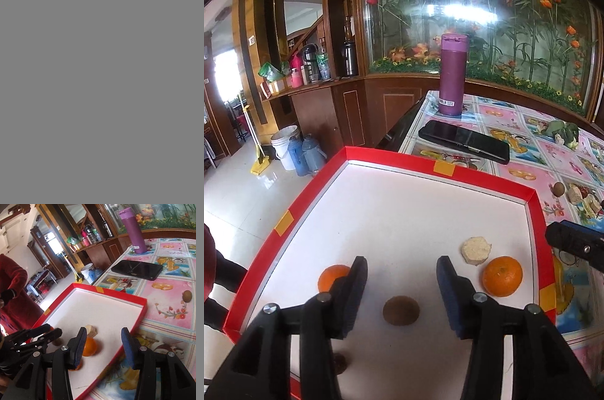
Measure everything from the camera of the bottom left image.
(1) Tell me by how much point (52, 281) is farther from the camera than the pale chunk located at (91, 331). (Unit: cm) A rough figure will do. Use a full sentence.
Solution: The depth gap between the pale chunk located at (91, 331) and the farther point (52, 281) is 364cm.
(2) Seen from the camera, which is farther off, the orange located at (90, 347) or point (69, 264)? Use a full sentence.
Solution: Comparing the orange located at (90, 347) with point (69, 264), the object at greater depth is point (69, 264).
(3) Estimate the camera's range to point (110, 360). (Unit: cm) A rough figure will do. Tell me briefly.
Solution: Point (110, 360) has a depth from the camera of 14cm.
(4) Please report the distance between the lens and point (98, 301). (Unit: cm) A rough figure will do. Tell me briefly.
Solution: Point (98, 301) appears at a camera distance of 25cm.
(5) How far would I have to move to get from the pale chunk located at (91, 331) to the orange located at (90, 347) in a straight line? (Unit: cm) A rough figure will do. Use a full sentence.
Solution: The segment joining the pale chunk located at (91, 331) and the orange located at (90, 347) has a length of 4cm.
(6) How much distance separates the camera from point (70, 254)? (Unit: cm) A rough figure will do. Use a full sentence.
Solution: By my estimate, point (70, 254) is 201cm from the camera.
